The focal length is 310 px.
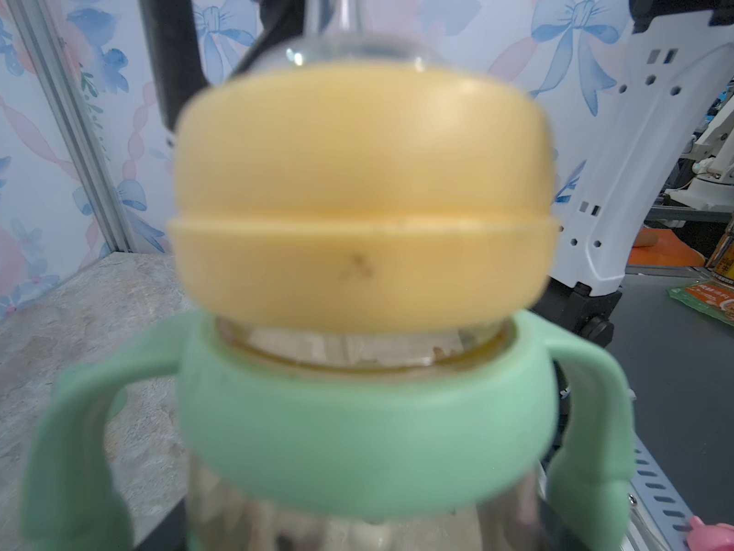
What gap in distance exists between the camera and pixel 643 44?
0.23m

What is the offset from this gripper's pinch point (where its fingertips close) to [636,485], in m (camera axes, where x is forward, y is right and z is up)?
(0.195, 0.254, -0.132)

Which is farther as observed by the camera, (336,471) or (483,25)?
(483,25)

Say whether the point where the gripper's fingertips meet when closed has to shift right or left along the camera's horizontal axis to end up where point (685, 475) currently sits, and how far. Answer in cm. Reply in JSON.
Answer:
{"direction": "right", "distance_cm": 31.3}

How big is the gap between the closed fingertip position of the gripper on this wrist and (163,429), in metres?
0.32

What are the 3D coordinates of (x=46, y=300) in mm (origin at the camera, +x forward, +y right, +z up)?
(482, -512, -37)

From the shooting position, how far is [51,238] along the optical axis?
1.756 feet

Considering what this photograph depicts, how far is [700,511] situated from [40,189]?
0.95 meters

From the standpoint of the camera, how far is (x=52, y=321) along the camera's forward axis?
1.452ft

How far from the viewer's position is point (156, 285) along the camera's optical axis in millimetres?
529

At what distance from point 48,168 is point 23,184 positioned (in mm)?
50

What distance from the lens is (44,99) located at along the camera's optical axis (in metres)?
0.52

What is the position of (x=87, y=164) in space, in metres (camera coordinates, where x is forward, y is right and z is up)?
(0.574, -0.527, 0.196)

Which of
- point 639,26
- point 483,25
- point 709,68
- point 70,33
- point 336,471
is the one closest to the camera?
point 336,471

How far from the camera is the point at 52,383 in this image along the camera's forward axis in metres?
0.36

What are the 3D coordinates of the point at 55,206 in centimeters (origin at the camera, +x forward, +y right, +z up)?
(54.2, -55.7, 11.5)

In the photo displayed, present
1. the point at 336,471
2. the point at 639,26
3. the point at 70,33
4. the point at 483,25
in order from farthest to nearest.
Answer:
1. the point at 70,33
2. the point at 483,25
3. the point at 639,26
4. the point at 336,471

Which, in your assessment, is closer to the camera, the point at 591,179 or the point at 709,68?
the point at 709,68

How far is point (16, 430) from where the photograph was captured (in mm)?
307

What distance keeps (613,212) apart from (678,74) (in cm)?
9.2

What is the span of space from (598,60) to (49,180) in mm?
914

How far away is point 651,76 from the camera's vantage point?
0.23 meters

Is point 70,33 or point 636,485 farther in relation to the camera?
point 70,33

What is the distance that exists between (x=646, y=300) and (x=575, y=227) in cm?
41.8

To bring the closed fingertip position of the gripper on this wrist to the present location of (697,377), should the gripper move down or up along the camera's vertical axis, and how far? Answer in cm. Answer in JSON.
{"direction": "down", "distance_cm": 7.3}

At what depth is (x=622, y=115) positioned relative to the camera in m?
0.25

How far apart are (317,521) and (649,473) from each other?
15.70 inches
